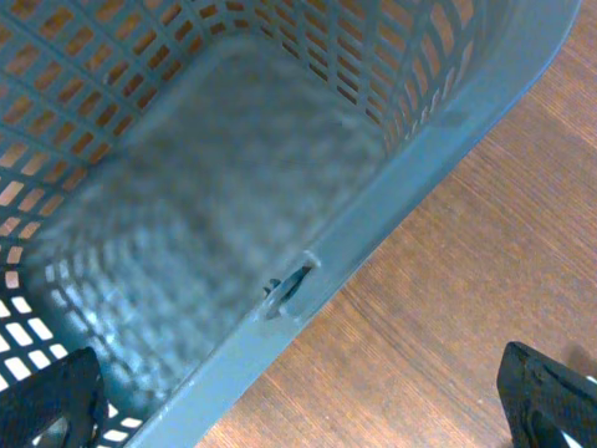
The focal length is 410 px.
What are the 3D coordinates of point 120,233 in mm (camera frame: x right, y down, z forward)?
(-182, 10, 412)

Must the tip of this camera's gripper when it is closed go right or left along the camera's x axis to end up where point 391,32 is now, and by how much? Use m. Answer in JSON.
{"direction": "right", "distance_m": 0.062}

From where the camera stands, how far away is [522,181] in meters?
0.386

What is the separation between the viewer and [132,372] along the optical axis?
396mm

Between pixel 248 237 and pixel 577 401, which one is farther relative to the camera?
pixel 248 237

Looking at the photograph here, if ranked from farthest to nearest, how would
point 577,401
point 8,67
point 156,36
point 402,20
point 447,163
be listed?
point 156,36 > point 8,67 > point 402,20 > point 447,163 > point 577,401

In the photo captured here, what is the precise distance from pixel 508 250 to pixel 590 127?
0.144 metres

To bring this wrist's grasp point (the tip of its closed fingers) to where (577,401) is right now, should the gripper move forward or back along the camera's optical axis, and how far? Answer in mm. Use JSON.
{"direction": "back", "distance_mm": 27}

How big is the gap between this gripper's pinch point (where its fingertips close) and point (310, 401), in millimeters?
328

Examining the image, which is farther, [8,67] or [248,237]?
[248,237]

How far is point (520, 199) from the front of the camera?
0.384 m

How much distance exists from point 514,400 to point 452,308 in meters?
0.314

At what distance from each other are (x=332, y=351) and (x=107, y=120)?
1.020ft

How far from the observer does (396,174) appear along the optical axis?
0.456 feet

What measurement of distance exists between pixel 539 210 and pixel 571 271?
6.3 cm

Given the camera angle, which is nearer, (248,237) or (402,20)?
(402,20)

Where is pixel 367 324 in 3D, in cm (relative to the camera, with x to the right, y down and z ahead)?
(6.7, 9.8, 39.3)

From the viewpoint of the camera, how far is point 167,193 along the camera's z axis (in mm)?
410

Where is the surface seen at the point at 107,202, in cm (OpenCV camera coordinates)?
(-19.7, -2.2, 41.8)

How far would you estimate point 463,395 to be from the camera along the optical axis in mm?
370

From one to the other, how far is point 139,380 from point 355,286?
23.0cm

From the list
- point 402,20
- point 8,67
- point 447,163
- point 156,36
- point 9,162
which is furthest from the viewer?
point 156,36

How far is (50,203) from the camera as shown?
40.6 cm

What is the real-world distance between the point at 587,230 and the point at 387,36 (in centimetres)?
26.6

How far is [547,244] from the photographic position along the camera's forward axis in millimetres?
375

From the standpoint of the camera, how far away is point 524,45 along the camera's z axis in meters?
0.137

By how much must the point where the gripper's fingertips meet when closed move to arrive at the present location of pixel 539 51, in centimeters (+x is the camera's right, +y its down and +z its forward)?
(8.2, -9.3, 4.0)
